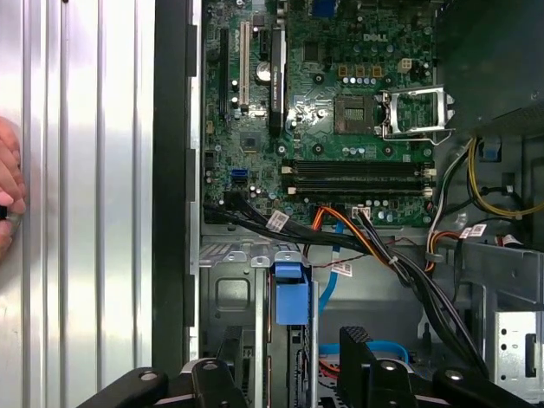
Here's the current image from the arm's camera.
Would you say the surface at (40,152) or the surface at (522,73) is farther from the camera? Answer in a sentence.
Between the surface at (40,152) and the surface at (522,73), the object deeper in the scene is the surface at (40,152).
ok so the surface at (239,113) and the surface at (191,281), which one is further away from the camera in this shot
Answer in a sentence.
Of the surface at (239,113) and the surface at (191,281), the one sitting further away is the surface at (239,113).
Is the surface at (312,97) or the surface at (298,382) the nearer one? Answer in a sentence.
The surface at (312,97) and the surface at (298,382) differ in depth, and the closer of them is the surface at (298,382).
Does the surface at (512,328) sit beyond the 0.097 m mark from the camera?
Yes.
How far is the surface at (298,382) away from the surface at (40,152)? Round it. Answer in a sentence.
The estimated distance from the surface at (40,152) to the surface at (298,382) is 0.36 m.
